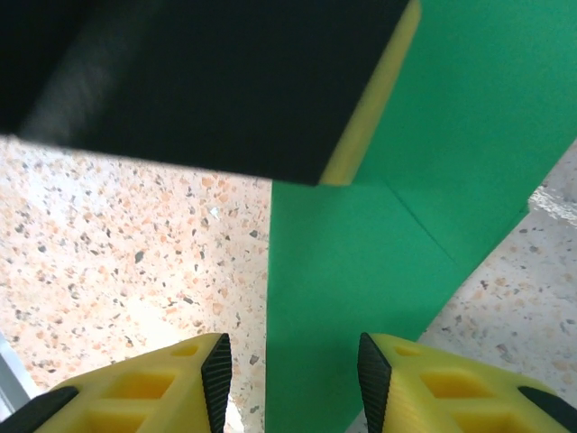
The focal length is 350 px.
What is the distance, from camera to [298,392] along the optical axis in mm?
118

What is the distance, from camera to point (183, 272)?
0.137 meters

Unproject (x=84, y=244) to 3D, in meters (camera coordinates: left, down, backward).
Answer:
(0.087, 0.011, -0.149)

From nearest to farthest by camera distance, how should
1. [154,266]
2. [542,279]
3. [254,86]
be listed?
[254,86] < [542,279] < [154,266]

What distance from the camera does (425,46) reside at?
0.435ft

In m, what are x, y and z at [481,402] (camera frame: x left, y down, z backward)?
(-0.032, 0.030, -0.057)

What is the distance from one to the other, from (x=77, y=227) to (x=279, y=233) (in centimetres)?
9.0

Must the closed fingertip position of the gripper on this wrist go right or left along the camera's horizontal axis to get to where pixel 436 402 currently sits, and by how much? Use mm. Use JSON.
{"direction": "right", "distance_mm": 23}

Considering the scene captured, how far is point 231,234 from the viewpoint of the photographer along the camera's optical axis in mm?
137

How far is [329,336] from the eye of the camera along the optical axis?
0.397 feet

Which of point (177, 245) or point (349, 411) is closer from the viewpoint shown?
point (349, 411)

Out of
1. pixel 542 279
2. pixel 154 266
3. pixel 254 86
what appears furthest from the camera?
pixel 154 266

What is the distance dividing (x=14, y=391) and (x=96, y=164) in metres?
0.097

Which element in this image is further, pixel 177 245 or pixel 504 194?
pixel 177 245

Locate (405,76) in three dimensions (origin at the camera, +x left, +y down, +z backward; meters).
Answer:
(-0.044, -0.055, -0.134)

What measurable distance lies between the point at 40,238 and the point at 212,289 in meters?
0.085

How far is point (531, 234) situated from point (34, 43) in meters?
0.136

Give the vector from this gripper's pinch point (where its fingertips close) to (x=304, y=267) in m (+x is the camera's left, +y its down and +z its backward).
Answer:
(-0.004, -0.017, -0.035)

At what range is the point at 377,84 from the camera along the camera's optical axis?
0.182 ft

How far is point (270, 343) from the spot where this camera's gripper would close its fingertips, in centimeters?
3.3

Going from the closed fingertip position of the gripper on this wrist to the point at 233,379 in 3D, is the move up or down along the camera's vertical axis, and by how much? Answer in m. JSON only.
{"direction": "down", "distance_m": 0.021}

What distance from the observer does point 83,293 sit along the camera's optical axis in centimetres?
14.3

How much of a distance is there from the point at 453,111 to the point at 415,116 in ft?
0.043

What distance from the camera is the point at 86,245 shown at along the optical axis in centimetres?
14.9

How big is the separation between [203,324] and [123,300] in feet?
0.116

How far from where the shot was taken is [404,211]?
0.126m

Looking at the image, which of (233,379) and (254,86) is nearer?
(254,86)
